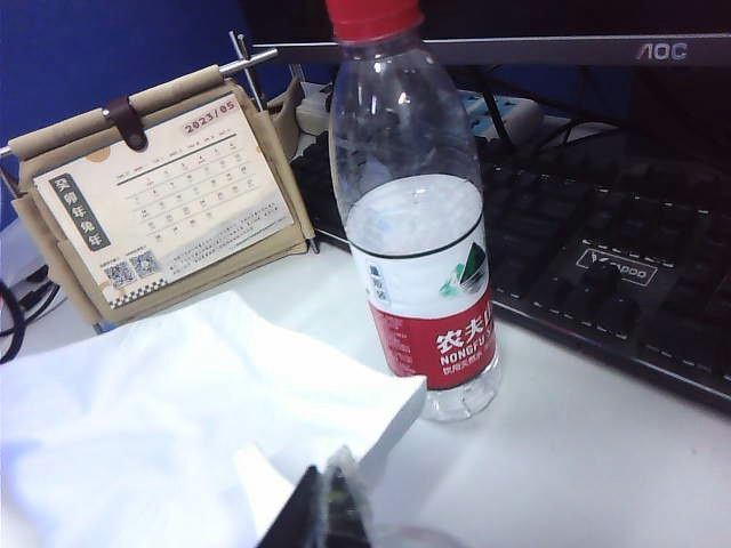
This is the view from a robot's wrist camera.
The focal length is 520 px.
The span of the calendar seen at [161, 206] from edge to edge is 20 cm.
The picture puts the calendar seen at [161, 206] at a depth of 41 cm.
